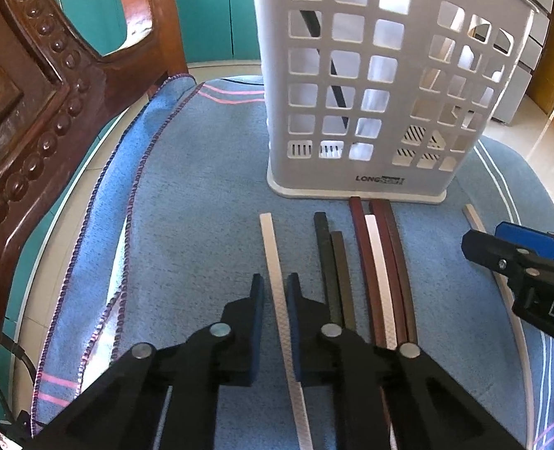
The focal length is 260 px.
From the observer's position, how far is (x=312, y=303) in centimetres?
9.6

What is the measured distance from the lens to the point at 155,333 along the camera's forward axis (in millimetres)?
111

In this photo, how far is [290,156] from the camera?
145 mm

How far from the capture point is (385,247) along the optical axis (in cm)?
14.1

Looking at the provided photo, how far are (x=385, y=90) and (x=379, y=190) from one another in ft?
0.238

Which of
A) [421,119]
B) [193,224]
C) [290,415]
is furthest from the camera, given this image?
[193,224]

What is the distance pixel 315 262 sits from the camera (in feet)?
0.456

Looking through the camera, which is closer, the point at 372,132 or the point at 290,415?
the point at 290,415

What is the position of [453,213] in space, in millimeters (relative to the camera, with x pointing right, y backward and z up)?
(133, -159, 8)

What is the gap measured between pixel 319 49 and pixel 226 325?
11.6 cm

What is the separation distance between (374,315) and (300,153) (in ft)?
0.328

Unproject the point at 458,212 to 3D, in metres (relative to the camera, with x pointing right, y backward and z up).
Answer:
(0.140, -0.159, 0.008)

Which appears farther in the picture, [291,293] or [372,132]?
[372,132]

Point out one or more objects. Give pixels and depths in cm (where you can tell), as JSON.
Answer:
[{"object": "white holder", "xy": [367, 89]}, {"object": "black chopstick", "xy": [339, 96], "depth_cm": 12.0}, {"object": "white chopstick", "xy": [274, 250], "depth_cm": 14.0}]

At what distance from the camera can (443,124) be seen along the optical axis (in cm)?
11.5

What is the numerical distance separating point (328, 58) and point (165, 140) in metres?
0.148

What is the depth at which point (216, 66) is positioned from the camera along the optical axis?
1.212 metres

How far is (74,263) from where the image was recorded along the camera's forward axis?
0.408 ft
